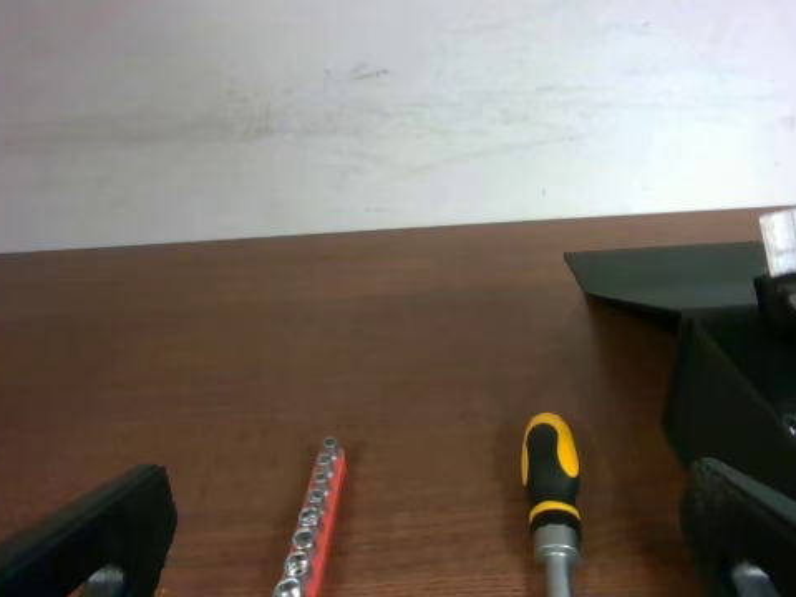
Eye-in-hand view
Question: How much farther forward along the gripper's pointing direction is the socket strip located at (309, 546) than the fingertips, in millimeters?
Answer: 105 millimeters

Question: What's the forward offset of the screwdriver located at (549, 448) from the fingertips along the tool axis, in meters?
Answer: 0.153 meters

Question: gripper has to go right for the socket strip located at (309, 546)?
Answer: Nope

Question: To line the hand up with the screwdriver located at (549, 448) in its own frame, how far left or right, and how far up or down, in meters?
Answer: Right 0.064 meters / down 0.126 meters

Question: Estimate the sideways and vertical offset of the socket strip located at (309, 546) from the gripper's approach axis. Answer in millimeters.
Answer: Left 57 millimeters / down 144 millimeters

